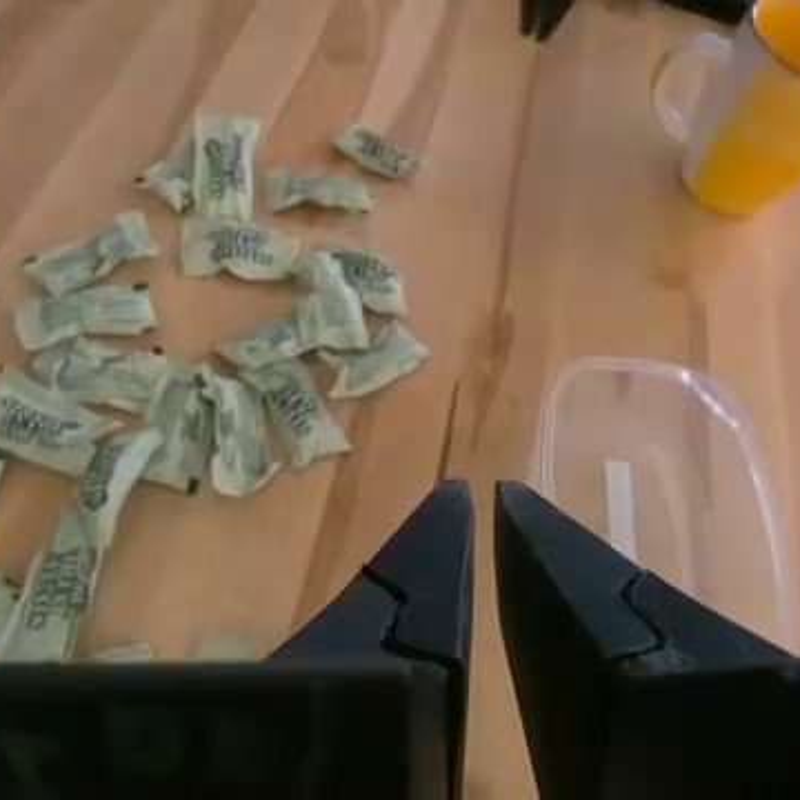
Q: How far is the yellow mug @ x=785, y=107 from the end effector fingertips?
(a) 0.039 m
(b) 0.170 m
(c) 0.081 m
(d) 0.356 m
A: d
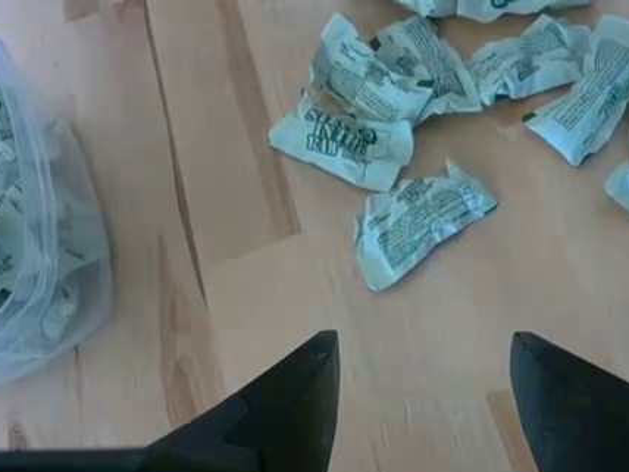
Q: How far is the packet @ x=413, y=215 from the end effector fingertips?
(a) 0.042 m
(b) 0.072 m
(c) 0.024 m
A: b
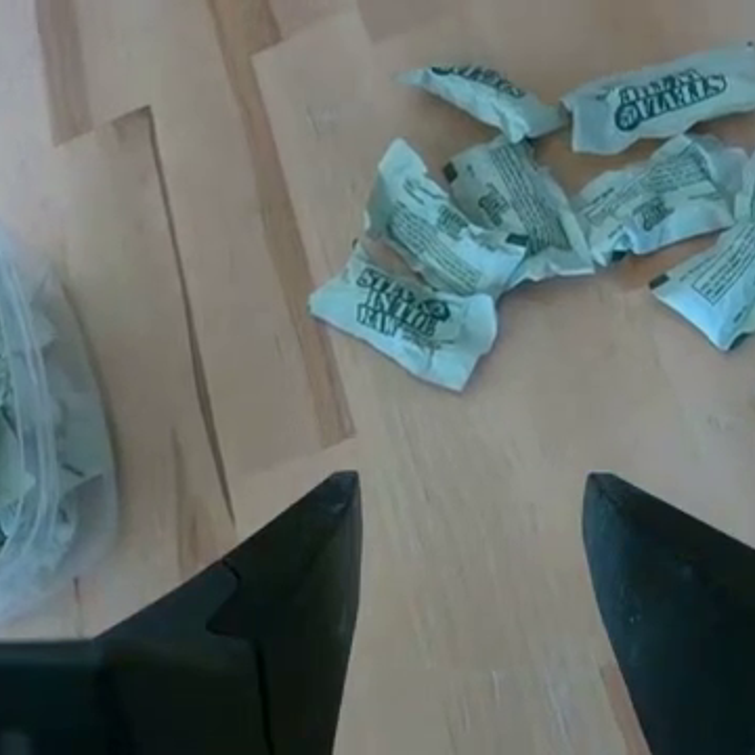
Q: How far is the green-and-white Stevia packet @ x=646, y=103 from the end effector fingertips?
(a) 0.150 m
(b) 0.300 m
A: a
